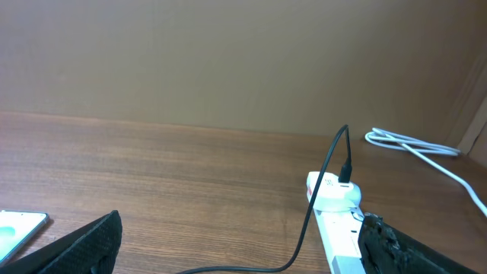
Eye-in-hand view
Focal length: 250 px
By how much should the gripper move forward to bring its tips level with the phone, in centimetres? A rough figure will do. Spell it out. Sixteen centimetres
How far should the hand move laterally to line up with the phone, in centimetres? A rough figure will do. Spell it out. Left: twenty-eight centimetres
